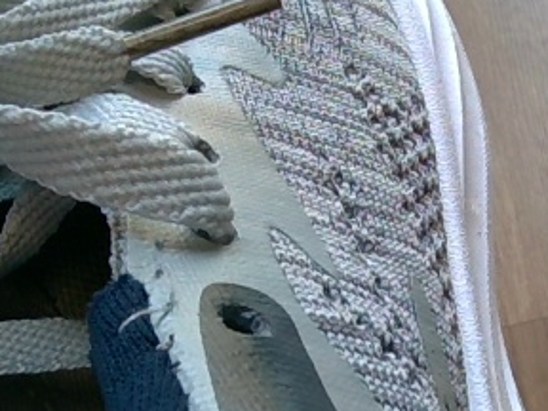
the spot at pixel (x=115, y=385) depth value: 6.8 centimeters
depth of the spot at pixel (x=413, y=187): 11.1 centimeters
the spot at pixel (x=537, y=282)/the spot at pixel (x=202, y=335) closer to camera: The spot at pixel (x=202, y=335)
distance from camera to the spot at pixel (x=122, y=349): 7.0 centimeters
more distant: the spot at pixel (x=404, y=132) or the spot at pixel (x=103, y=311): The spot at pixel (x=404, y=132)
estimated 3D distance, the spot at pixel (x=103, y=311) to the spot at pixel (x=413, y=187): 5.4 centimeters
real distance the spot at pixel (x=115, y=385) to the spot at pixel (x=202, y=335): 0.9 centimeters
